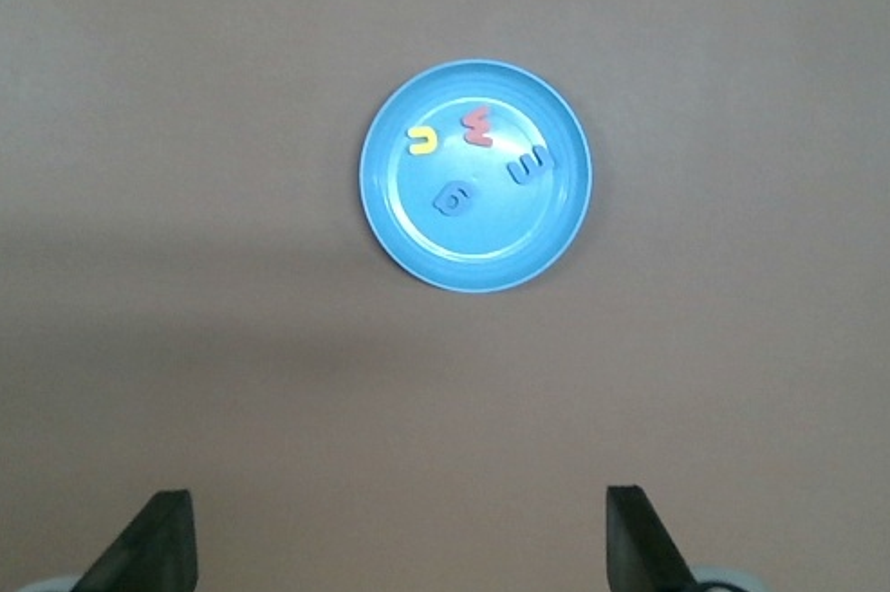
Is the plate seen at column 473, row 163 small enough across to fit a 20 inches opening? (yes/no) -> yes
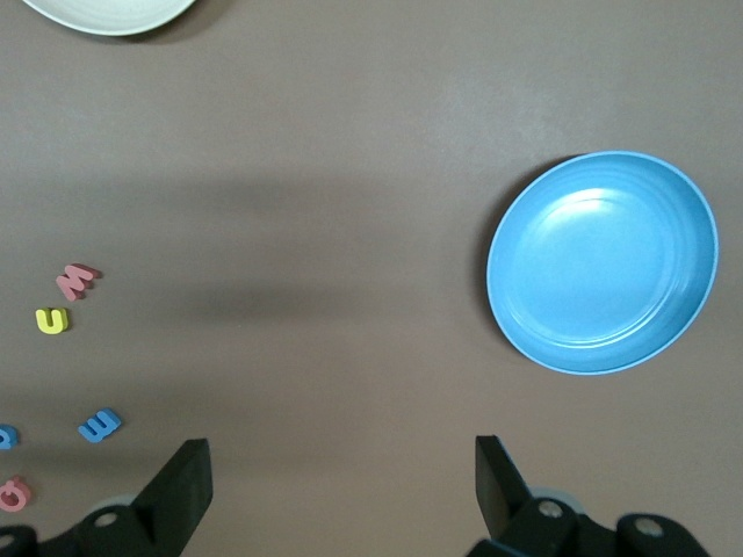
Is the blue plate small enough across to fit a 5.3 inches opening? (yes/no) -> no
